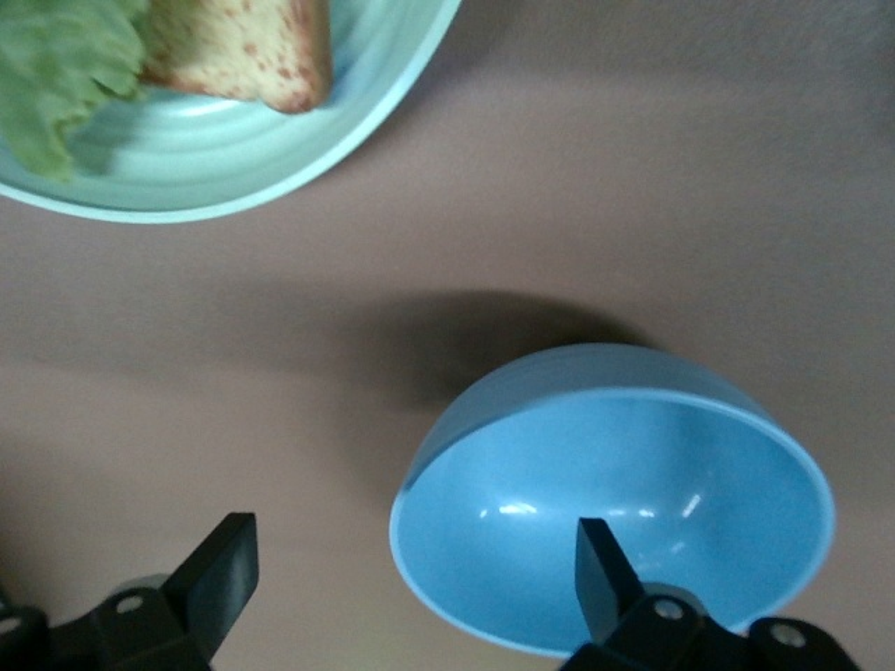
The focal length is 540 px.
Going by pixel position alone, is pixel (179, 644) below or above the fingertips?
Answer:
In the photo, pixel (179, 644) is below the fingertips.
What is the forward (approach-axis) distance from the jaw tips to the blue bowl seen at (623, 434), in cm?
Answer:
Around 4.5 centimeters forward.
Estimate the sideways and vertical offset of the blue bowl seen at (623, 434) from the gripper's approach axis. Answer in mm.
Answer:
To center the blue bowl seen at (623, 434) on the tool axis, the gripper moves 76 millimeters to the right and 23 millimeters up.
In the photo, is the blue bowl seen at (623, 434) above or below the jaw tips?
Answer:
The blue bowl seen at (623, 434) appears above the jaw tips in the photo.
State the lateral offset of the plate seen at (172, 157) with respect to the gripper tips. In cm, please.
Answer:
7.0 centimeters to the left to line up with the plate seen at (172, 157).
